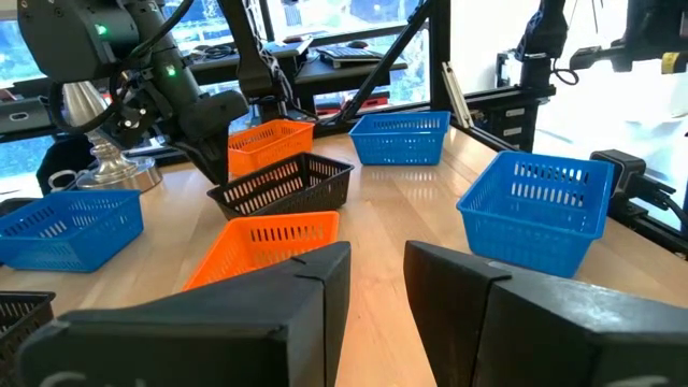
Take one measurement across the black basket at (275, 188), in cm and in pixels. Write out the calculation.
True size ≈ 17.8 cm
Edges: (208, 191), (349, 178)
Apparent size = √((349 - 208)² + (191 - 178)²) = 142 px
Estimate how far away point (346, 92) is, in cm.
134.0
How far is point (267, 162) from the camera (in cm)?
60.0
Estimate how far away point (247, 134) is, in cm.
69.4
